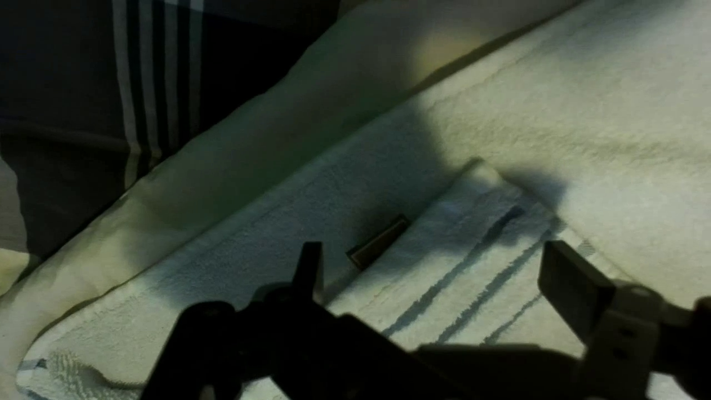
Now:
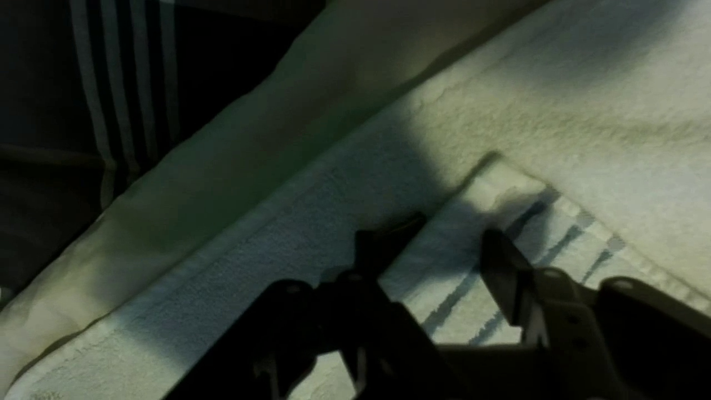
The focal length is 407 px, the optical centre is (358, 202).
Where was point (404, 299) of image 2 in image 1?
[390, 290]
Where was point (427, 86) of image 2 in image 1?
[421, 97]
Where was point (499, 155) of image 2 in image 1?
[481, 162]
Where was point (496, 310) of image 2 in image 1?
[474, 303]
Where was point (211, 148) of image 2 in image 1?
[226, 140]
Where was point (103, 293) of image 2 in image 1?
[123, 263]
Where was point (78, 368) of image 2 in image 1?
[95, 329]
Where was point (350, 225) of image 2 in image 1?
[344, 216]
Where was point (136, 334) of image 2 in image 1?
[149, 302]
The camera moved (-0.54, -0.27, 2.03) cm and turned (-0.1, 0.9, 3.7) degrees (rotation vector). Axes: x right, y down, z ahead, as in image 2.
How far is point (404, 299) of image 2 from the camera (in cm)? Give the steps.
In image 1: (390, 290)
Lens distortion: small
With the camera's turn undone = (390, 290) rotated by (0.1, -0.9, -3.7) degrees = (389, 287)
Parallax in x = 389 - 404 = -15 px
Pixels from centre = 389 - 358 = 31 px
Depth = (focal length × move right - pixels from centre × move ahead) / parallax = (407 × (-0.54) - 31 × 2.03) / (-15) = (-219.78 - 62.93) / (-15) = -282.71 / (-15) = 18.8 cm
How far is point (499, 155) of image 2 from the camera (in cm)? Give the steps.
In image 1: (481, 162)
Lens distortion: small
With the camera's turn undone = (481, 162) rotated by (0.1, -0.9, -3.7) degrees = (471, 154)
Parallax in x = 471 - 499 = -28 px
Pixels from centre = 471 - 358 = 113 px
Depth = (focal length × move right - pixels from centre × move ahead) / parallax = (407 × (-0.54) - 113 × 2.03) / (-28) = (-219.78 - 229.39) / (-28) = -449.17 / (-28) = 16.0 cm
